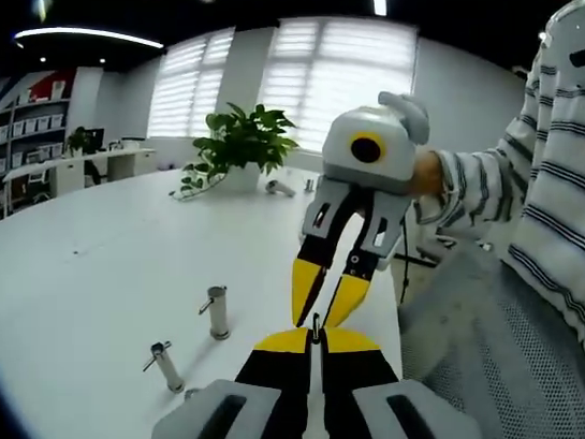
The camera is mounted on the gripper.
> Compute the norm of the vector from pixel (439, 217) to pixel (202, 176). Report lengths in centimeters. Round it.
About 74 centimeters, straight-line.
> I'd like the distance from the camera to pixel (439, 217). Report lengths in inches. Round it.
Pixel (439, 217) sits about 9 inches away.
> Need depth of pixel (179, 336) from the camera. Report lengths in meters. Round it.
0.22 meters.
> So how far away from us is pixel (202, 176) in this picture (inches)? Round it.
About 30 inches from the camera.
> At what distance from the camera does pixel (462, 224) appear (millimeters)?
About 238 millimeters from the camera.
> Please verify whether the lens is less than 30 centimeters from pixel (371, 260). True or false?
True.
